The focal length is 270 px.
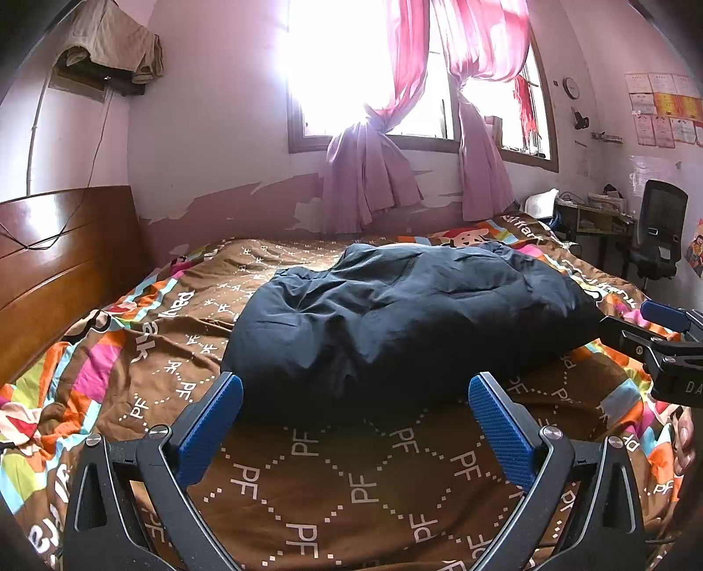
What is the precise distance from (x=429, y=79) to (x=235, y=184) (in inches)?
46.81

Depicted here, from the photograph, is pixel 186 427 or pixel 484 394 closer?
pixel 186 427

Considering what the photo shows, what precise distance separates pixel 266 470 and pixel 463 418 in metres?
0.21

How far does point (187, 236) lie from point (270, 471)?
1.32 meters

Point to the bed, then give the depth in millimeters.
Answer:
[308,475], 204 millimeters

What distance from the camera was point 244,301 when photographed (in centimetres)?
52.7

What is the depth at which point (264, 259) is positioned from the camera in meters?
0.88

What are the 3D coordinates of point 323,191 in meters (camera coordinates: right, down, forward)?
(-0.136, -0.477, 1.164)

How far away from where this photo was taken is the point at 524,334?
25.1 cm

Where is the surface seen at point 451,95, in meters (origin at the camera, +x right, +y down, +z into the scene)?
(0.548, -1.125, 1.129)

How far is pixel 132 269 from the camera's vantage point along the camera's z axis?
937 mm

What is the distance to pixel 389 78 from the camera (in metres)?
1.01

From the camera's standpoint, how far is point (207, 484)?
173mm

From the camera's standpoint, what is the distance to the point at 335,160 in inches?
43.47

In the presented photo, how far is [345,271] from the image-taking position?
374mm

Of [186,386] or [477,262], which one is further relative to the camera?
[477,262]

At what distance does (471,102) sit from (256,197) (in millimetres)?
1298

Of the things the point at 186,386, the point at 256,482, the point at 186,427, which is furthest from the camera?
the point at 186,386
